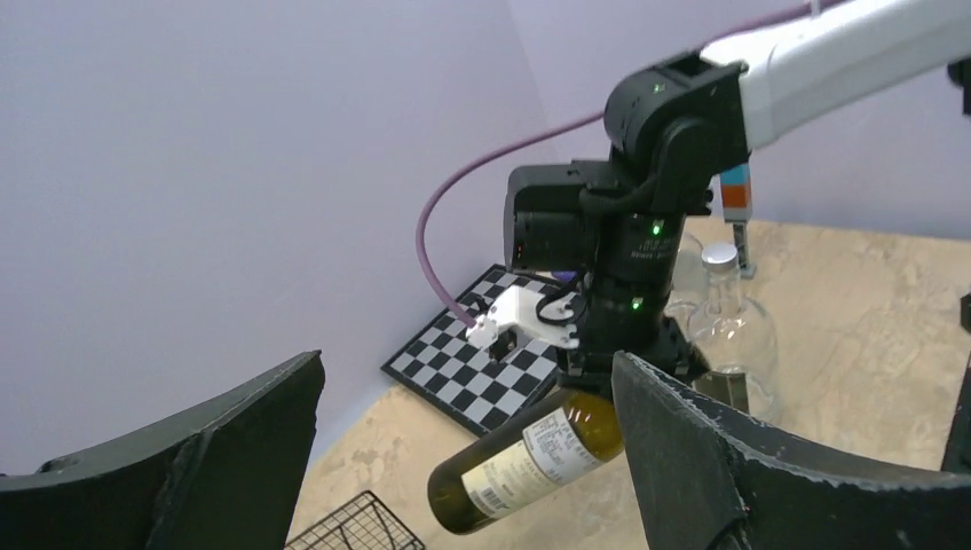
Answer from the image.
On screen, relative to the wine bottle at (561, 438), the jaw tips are higher.
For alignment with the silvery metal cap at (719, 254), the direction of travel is right.
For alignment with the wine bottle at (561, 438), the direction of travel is right.
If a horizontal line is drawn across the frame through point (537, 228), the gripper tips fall below it.
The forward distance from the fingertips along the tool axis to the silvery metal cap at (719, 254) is 0.254 m.
